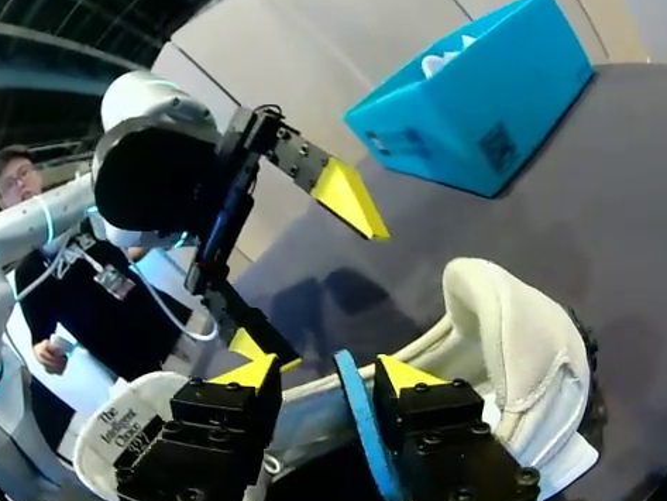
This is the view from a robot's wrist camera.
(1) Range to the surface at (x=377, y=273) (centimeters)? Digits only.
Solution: 35.3
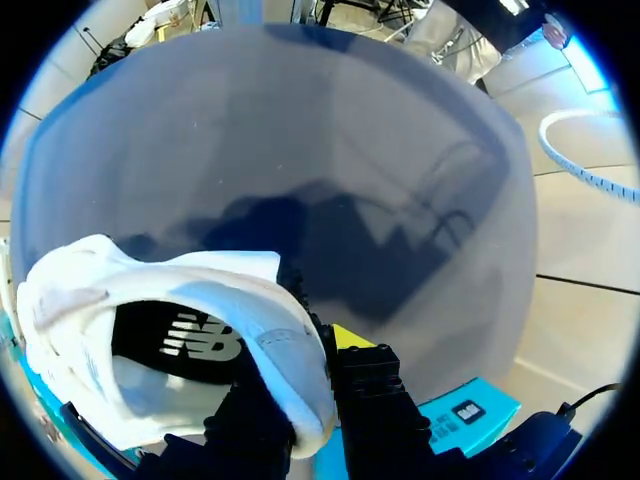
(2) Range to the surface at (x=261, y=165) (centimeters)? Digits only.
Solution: 20.5
